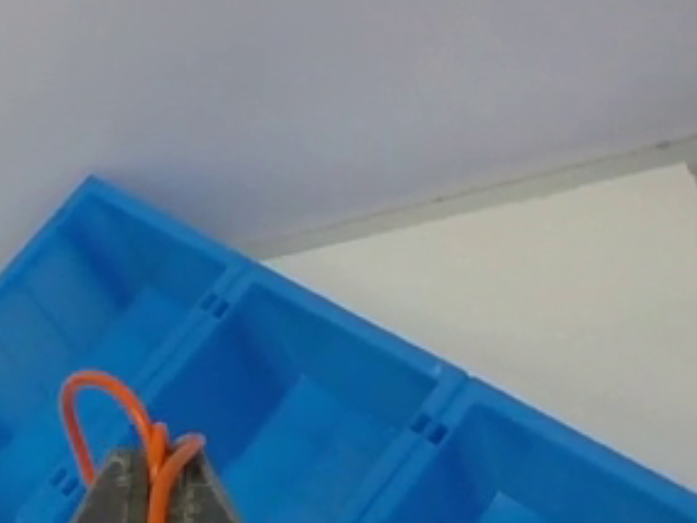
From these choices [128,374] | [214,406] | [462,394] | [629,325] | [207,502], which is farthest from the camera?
[128,374]

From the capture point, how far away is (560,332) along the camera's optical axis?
0.702 meters

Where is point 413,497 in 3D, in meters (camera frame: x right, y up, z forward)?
(0.031, -0.119, 0.543)

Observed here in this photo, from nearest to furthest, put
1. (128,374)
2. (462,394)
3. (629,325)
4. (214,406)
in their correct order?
(462,394), (214,406), (629,325), (128,374)

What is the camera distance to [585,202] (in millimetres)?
756

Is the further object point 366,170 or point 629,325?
point 366,170

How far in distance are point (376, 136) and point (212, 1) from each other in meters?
0.161

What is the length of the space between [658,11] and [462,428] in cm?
29.6

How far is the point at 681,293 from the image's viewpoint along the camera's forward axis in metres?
0.701

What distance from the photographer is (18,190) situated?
725mm

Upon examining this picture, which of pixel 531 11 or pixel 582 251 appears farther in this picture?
pixel 582 251

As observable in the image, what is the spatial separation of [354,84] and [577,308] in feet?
0.663

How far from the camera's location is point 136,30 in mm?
635

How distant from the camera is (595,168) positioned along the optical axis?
77.3cm

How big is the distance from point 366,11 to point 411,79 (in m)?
0.067

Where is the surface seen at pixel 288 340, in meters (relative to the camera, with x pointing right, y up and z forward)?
(-0.040, -0.048, 0.664)

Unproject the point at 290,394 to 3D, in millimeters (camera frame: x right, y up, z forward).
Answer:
(-41, -87, 708)

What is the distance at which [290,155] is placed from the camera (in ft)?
2.421

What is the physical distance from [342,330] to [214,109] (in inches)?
7.33

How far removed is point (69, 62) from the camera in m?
0.645

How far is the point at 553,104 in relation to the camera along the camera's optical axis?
73.5cm

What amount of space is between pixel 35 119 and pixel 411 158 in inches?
10.21

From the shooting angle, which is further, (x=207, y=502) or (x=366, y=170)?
(x=366, y=170)
